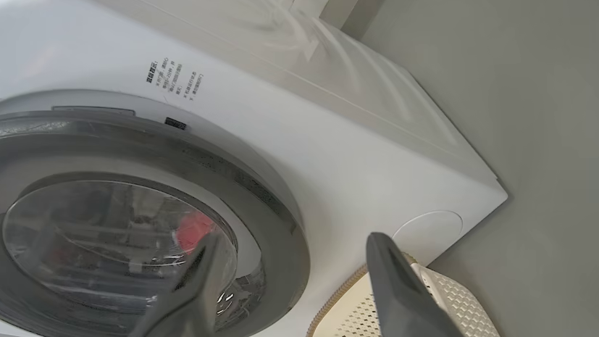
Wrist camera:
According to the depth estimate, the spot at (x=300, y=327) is 64.9 cm from the camera.
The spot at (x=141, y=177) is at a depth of 34.9 cm.
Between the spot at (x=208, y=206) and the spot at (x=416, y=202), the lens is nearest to the spot at (x=208, y=206).
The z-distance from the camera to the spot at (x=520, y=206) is 48.7 cm.
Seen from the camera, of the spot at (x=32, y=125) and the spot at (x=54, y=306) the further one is the spot at (x=54, y=306).
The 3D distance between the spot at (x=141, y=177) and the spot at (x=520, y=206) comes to 47.9 cm.
